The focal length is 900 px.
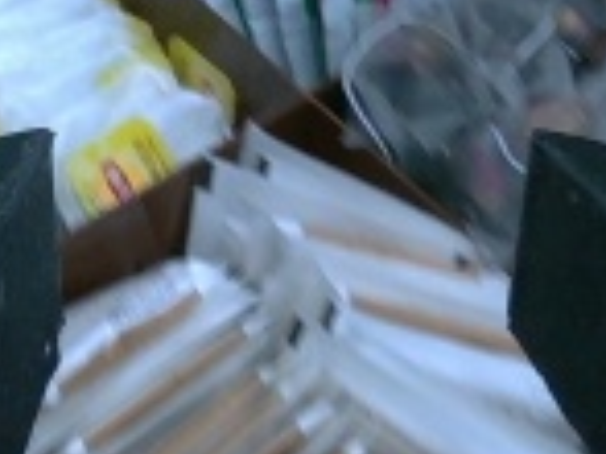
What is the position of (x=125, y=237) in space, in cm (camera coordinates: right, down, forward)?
(-4.5, 0.3, 22.2)

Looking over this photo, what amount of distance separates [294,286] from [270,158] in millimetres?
37

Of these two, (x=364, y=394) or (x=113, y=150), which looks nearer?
(x=364, y=394)

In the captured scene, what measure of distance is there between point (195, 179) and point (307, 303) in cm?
4.7

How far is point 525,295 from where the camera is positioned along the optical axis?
0.11 m

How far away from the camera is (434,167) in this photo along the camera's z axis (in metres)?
0.23

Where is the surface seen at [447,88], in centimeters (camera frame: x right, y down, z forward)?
(3.6, -3.5, 23.2)

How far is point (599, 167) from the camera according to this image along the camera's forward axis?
0.10 meters

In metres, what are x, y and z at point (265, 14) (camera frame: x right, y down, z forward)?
(-0.012, -0.064, 0.270)

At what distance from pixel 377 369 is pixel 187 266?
0.174 ft

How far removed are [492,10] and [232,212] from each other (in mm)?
101

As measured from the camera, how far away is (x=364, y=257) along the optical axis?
0.704 feet

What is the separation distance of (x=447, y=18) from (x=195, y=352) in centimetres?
12.0

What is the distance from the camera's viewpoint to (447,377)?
199 mm

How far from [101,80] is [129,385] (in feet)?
0.35

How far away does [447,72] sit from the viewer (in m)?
0.23

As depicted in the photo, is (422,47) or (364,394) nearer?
(364,394)

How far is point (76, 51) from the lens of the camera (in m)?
0.26

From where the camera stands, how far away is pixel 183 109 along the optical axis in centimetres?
26.0

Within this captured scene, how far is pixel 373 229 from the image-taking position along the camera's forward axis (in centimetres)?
21.9
